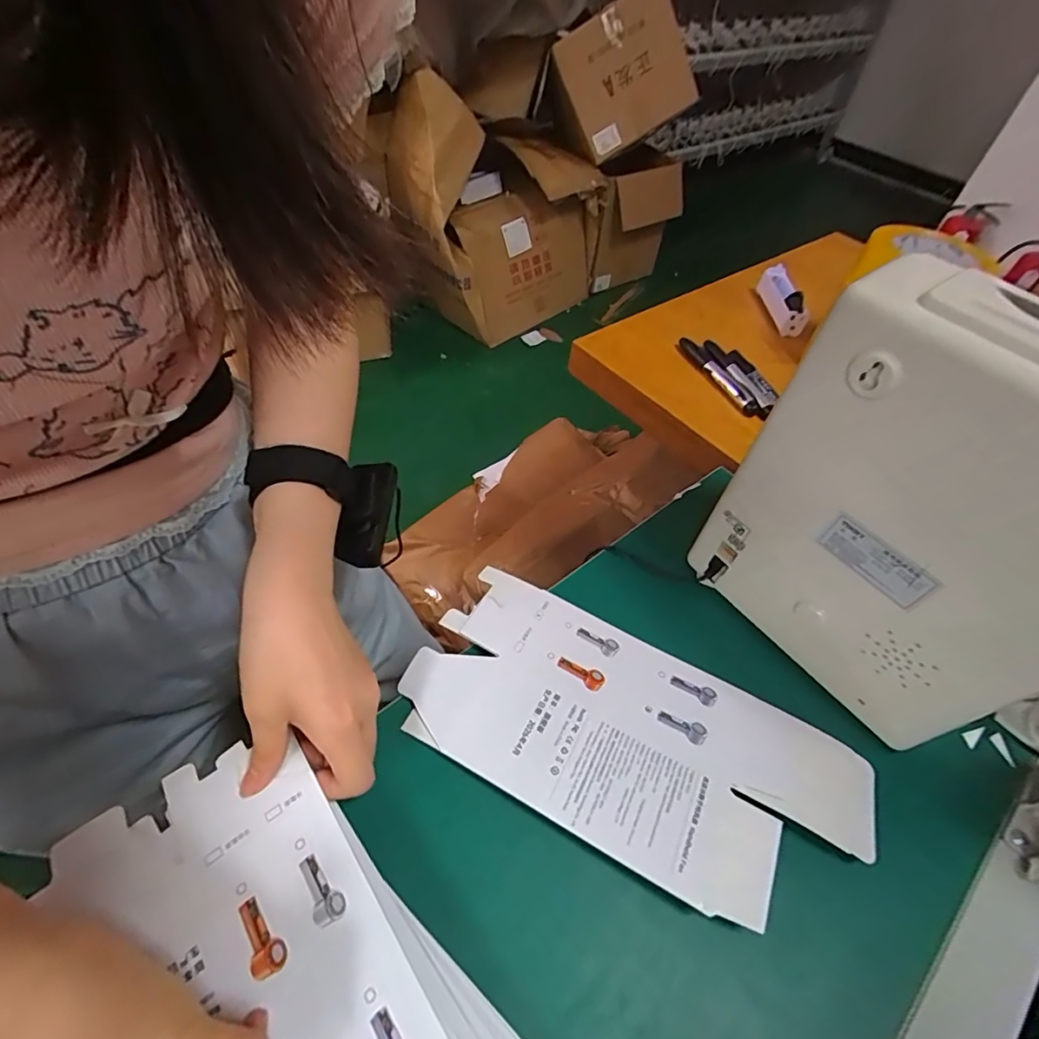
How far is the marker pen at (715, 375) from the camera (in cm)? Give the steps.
Edges: (680, 338), (756, 413)
True size across the view: about 11.7 cm
Size in the image = sqrt((756 - 680)^2 + (413 - 338)^2) = 107 px
Focal length: about 530 px
Distance = focal length * true size / size in the image = 530 * 11.7 / 107 = 58.0 cm
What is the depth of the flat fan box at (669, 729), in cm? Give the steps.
Edges: (442, 618), (871, 862)
True size across the view: about 30.9 cm
Size in the image = sqrt((871 - 442)^2 + (862 - 618)^2) = 494 px
Distance = focal length * true size / size in the image = 530 * 30.9 / 494 = 33.2 cm
